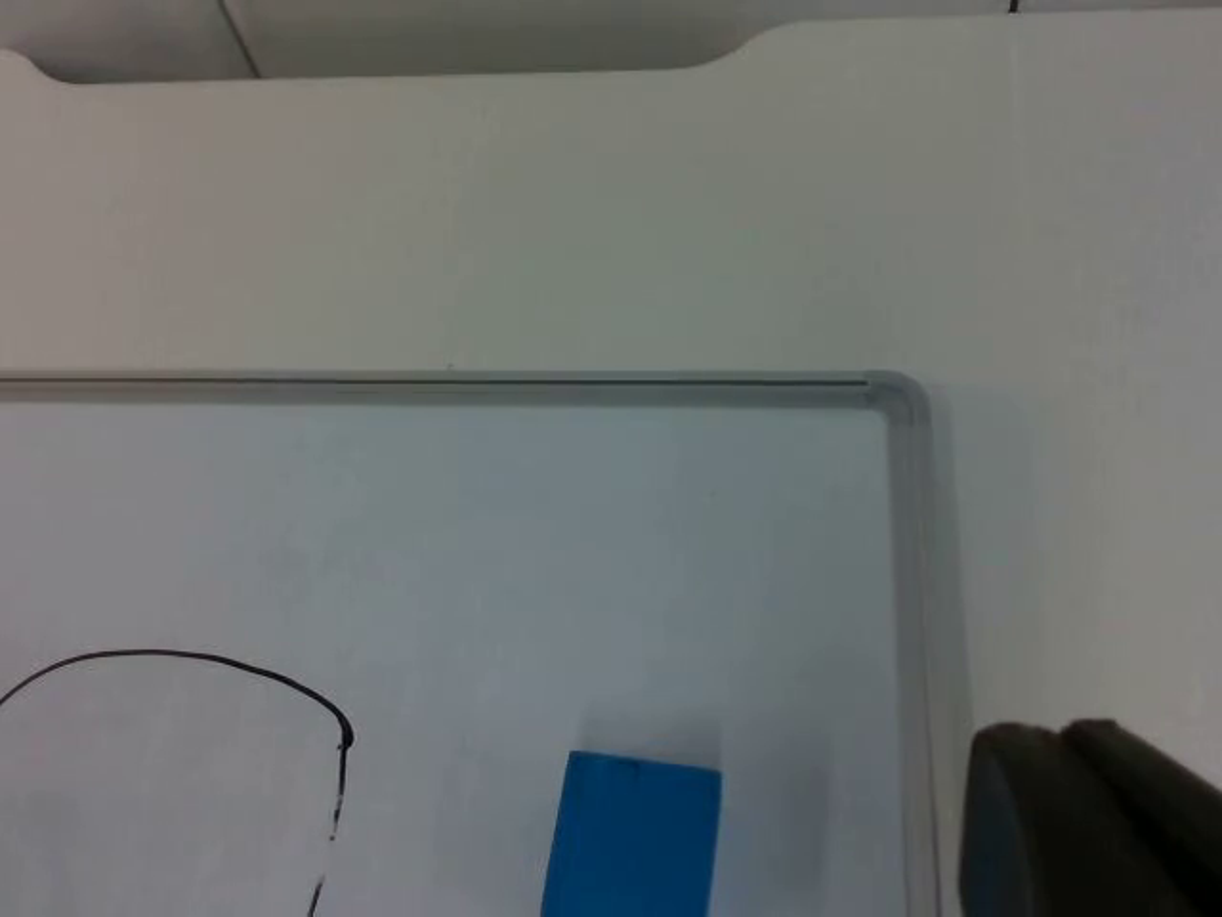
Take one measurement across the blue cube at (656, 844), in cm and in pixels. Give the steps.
True span ≈ 4.9 cm
Edge pixels: (554, 832), (715, 852)
Apparent span = √((715 − 554)² + (852 − 832)²) = 162 px
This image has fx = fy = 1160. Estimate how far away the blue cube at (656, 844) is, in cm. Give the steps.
Depth = focal length × true span ÷ apparent span = 1160 × 4.9 ÷ 162 = 35.1 cm
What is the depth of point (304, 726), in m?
0.439
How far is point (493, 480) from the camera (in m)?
0.479
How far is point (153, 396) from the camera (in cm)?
51.8
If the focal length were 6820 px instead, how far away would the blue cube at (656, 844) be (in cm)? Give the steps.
Depth = focal length × true span ÷ apparent span = 6820 × 4.9 ÷ 162 = 206.3 cm
